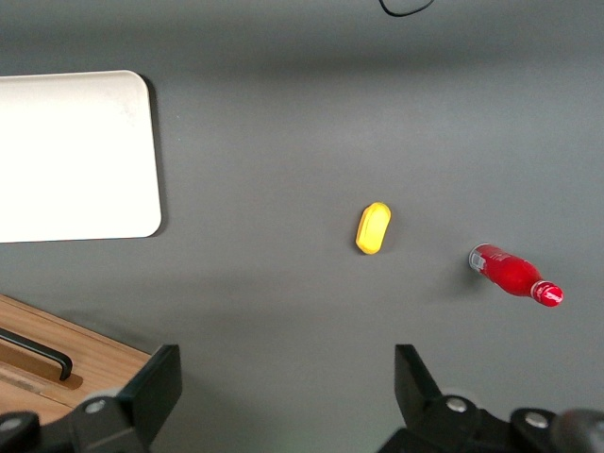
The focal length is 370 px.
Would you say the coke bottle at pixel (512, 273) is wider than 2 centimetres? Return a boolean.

True

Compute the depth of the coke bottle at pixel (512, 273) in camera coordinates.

Approximately 48.2 centimetres

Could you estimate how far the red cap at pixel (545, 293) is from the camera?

Approximately 43.2 centimetres

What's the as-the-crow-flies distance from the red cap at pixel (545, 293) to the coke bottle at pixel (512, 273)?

Approximately 5.5 centimetres

